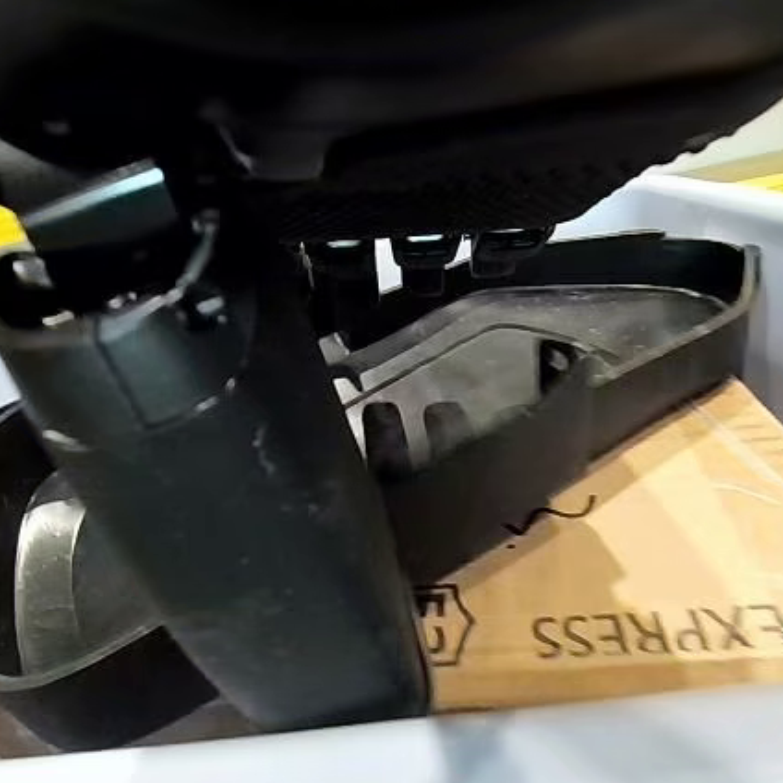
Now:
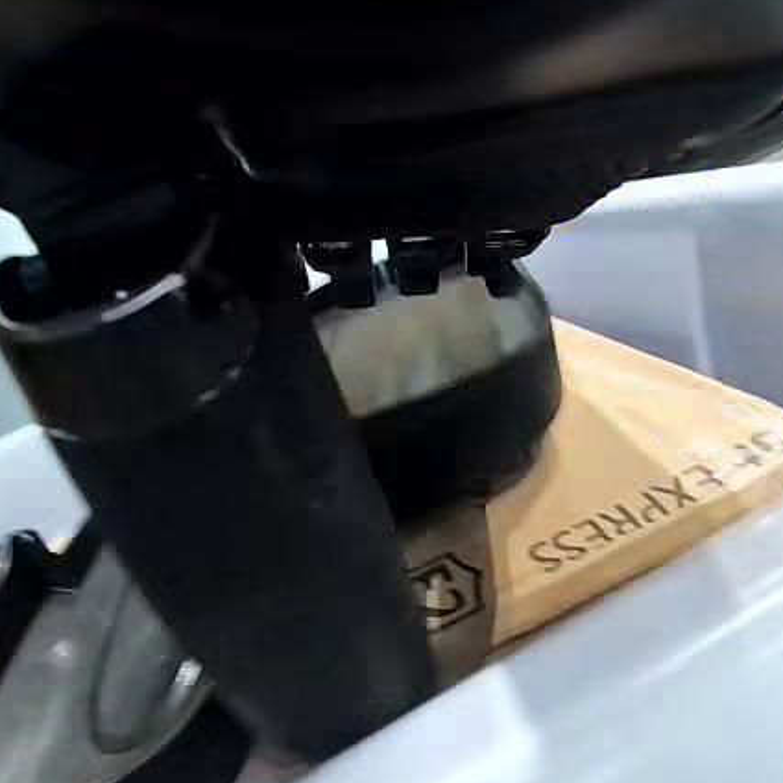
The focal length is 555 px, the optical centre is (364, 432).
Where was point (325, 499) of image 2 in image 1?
on the gripper
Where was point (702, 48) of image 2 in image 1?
on the gripper
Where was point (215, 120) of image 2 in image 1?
on the gripper
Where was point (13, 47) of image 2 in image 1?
on the gripper
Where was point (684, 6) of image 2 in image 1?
on the gripper
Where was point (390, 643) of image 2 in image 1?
on the gripper
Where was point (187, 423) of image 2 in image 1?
on the gripper
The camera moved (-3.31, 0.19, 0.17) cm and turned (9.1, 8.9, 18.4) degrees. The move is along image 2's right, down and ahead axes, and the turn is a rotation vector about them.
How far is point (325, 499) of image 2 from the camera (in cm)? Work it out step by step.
Match in image 1: it moves with the camera, so can't triangulate
Depth by eye ≈ 6.6 cm
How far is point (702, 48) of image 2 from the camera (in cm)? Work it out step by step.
Match in image 1: it moves with the camera, so can't triangulate
Depth by eye ≈ 4.7 cm
